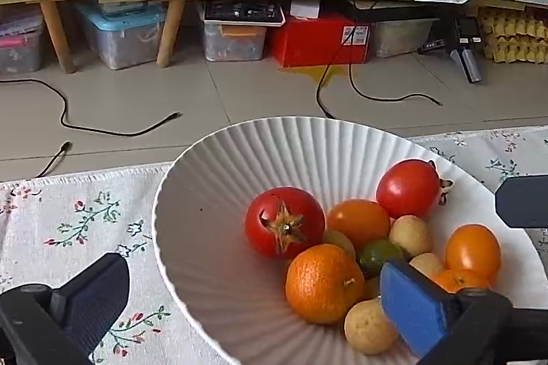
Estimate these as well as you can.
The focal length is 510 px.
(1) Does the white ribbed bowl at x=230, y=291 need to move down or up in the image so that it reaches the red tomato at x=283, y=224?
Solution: Up
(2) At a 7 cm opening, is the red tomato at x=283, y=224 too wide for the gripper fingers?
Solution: No
